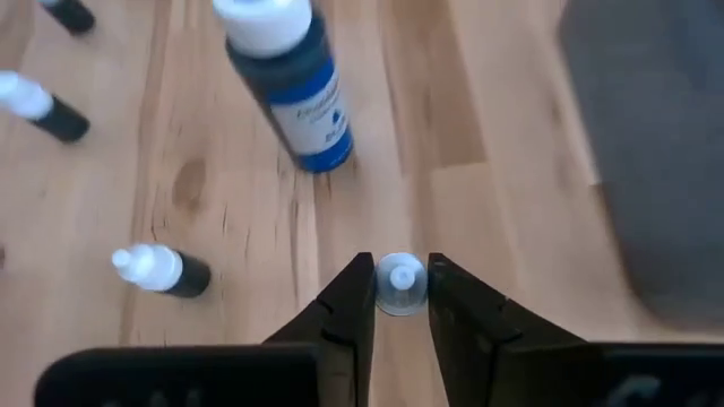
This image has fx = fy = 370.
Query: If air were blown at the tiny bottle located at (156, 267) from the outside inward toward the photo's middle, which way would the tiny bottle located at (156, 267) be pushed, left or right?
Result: right
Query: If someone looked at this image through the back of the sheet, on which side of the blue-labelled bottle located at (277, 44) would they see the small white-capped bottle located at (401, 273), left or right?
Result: left
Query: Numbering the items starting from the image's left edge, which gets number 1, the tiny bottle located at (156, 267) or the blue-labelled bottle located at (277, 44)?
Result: the tiny bottle
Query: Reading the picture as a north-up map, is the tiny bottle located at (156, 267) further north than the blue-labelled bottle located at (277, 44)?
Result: no
